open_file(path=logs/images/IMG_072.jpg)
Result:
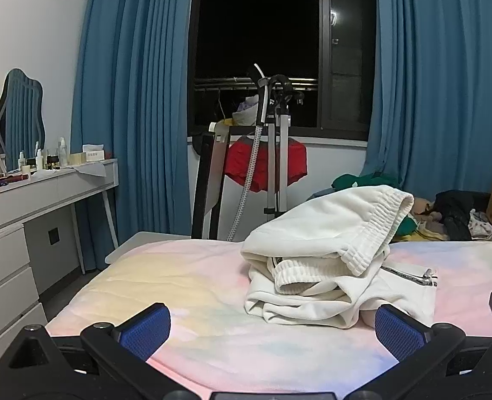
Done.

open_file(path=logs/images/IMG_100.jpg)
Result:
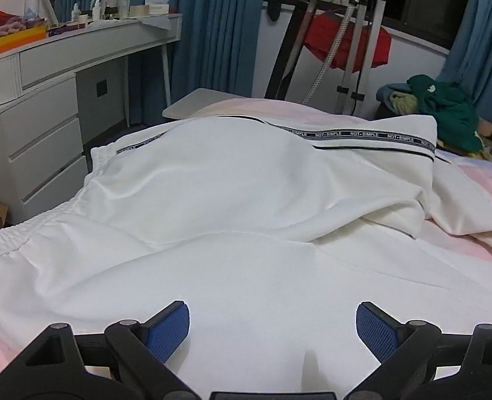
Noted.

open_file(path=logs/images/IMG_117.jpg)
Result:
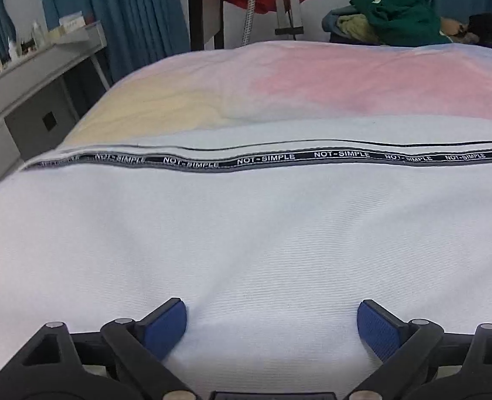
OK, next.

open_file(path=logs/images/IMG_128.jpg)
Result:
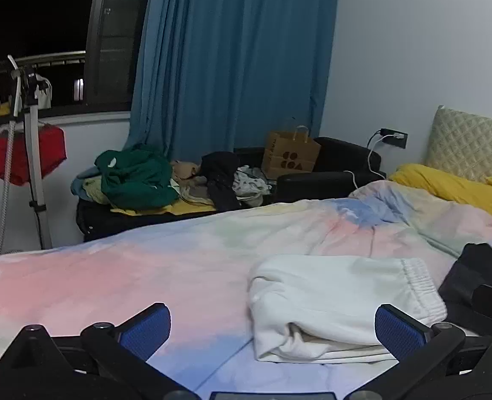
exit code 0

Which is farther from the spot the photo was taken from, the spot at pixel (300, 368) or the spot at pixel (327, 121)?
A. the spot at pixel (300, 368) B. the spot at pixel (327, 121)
B
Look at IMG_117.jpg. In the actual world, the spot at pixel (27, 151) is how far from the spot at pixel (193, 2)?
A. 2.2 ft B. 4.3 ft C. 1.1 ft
B
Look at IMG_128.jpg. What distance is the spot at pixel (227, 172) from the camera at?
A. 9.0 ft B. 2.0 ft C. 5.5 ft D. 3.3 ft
C
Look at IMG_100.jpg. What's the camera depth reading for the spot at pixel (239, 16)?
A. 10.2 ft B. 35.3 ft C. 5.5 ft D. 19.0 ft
C
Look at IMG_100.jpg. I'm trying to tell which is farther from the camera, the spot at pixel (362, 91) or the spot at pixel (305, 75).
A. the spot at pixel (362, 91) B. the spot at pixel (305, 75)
B
